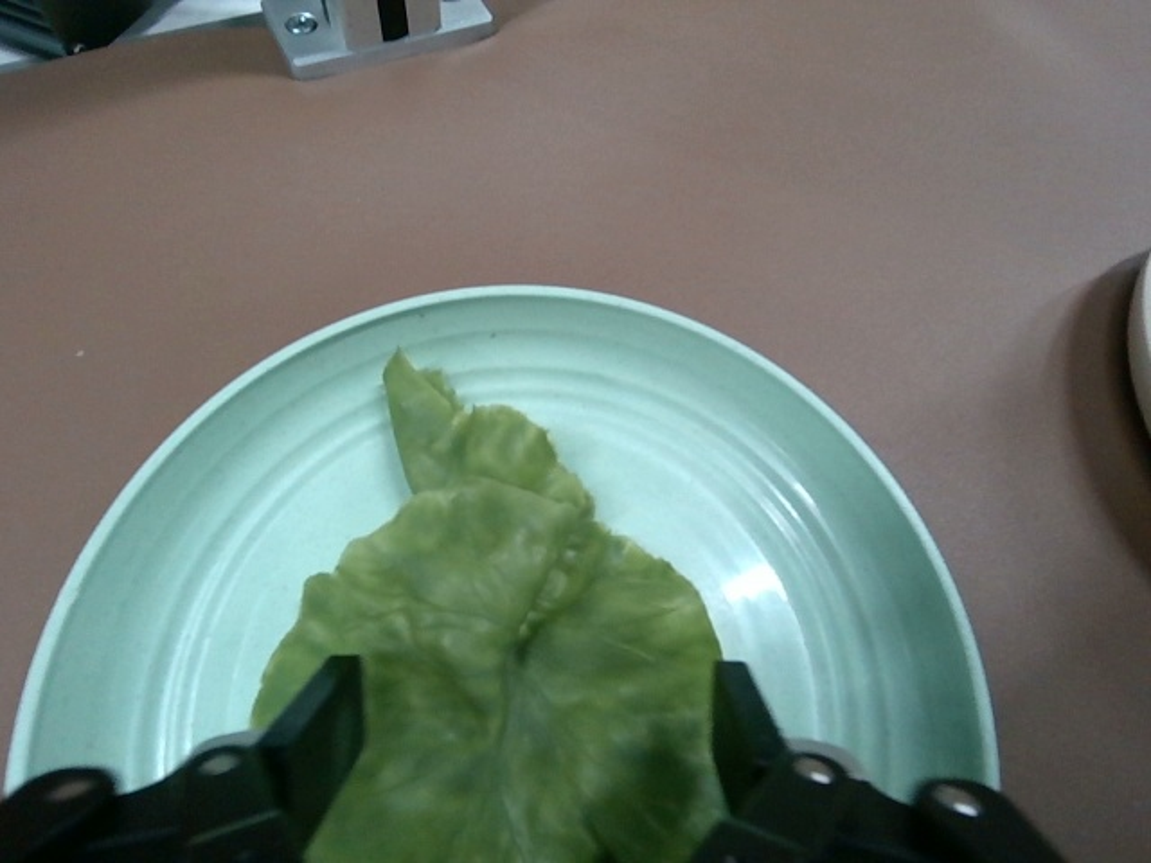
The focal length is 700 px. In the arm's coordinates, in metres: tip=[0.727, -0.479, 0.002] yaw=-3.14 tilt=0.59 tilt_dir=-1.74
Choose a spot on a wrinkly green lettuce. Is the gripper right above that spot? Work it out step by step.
Wrinkly green lettuce: at (504, 612)
Where the gripper would land: (537, 702)
Offset right in the image ≈ -0.008 m
Offset up in the image ≈ 0.016 m
Image right, in the arm's axes = (cos(yaw), sin(yaw)) = (cos(-3.14), sin(-3.14)) = (-1.000, -0.002)
Image up, in the arm's axes = (-sin(yaw), cos(yaw)) = (0.002, -1.000)
Move = offset right × image right + offset up × image up = -0.008 × (-1.000, -0.002) + 0.016 × (0.002, -1.000) = (0.008, -0.016) m
New position = tip + move = (0.727, -0.479) + (0.008, -0.016) = (0.735, -0.495) m
Distance to move = √(0.008² + (-0.016)²) = 0.018 m
Lined up (within 0.02 m)? 0.018 < 0.02, so yes
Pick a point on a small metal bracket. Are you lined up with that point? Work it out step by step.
Small metal bracket: at (374, 31)
Where the gripper would land: (537, 702)
Offset right in the image ≈ -0.064 m
Offset up in the image ≈ 0.233 m
Image right, in the arm's axes = (cos(yaw), sin(yaw)) = (cos(-3.14), sin(-3.14)) = (-1.000, -0.002)
Image up, in the arm's axes = (-sin(yaw), cos(yaw)) = (0.002, -1.000)
Move = offset right × image right + offset up × image up = -0.064 × (-1.000, -0.002) + 0.233 × (0.002, -1.000) = (0.064, -0.233) m
New position = tip + move = (0.727, -0.479) + (0.064, -0.233) = (0.791, -0.712) m
Distance to move = √(0.064² + (-0.233)²) = 0.242 m
Lined up (within 0.02 m)? 0.242 ≥ 0.02, so no
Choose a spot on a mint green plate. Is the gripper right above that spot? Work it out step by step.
Mint green plate: at (792, 522)
Where the gripper would land: (537, 702)
Offset right in the image ≈ 0.064 m
Offset up in the image ≈ 0.042 m
Image right, in the arm's axes = (cos(yaw), sin(yaw)) = (cos(-3.14), sin(-3.14)) = (-1.000, -0.002)
Image up, in the arm's axes = (-sin(yaw), cos(yaw)) = (0.002, -1.000)
Move = offset right × image right + offset up × image up = 0.064 × (-1.000, -0.002) + 0.042 × (0.002, -1.000) = (-0.064, -0.042) m
New position = tip + move = (0.727, -0.479) + (-0.064, -0.042) = (0.663, -0.521) m
Distance to move = √((-0.064)² + (-0.042)²) = 0.077 m
Lined up (within 0.02 m)? 0.077 ≥ 0.02, so no
